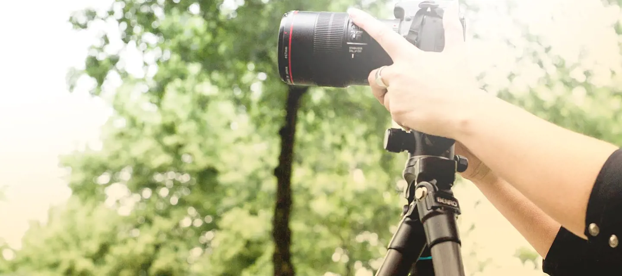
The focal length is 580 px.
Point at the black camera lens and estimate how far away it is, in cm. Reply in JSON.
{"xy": [328, 50], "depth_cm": 63.7}
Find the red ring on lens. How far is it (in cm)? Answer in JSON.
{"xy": [290, 48], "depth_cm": 65.3}
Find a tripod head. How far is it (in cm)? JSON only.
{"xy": [425, 152], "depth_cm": 52.0}
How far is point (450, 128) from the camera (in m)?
0.485
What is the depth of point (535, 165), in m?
0.443
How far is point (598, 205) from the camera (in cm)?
42.1
